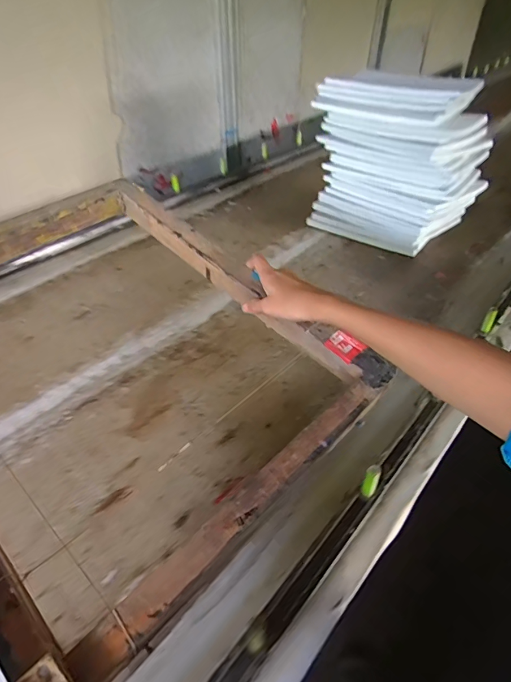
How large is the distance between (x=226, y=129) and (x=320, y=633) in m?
1.602

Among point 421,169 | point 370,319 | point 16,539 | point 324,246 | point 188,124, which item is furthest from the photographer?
point 188,124

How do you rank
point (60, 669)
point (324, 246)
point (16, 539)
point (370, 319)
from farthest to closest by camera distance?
point (324, 246)
point (16, 539)
point (370, 319)
point (60, 669)

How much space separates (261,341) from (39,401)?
0.357 meters

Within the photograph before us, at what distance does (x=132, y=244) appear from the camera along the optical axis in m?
0.982

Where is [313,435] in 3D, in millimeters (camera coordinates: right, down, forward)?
(54, 88, 393)

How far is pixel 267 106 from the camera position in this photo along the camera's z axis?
1.690 meters

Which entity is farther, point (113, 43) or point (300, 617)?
point (113, 43)

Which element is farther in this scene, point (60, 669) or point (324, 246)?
point (324, 246)

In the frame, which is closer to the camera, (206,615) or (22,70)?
(206,615)

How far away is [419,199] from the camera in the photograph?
0.867 meters

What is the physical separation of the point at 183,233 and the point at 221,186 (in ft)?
2.426

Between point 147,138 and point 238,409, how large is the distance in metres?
1.125

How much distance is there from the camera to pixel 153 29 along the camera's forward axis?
1243 mm

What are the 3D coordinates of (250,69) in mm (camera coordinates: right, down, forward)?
(-18, -992, 1538)

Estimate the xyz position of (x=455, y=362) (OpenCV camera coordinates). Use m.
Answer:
(0.169, 0.018, 0.355)

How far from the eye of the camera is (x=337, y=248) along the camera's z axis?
37.84 inches

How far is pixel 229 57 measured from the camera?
145.8 cm

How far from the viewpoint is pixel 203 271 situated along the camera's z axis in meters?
0.567

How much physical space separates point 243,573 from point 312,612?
7.8 centimetres

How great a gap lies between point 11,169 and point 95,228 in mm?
405

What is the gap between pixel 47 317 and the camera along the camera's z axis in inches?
31.09

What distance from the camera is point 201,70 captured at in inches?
55.30
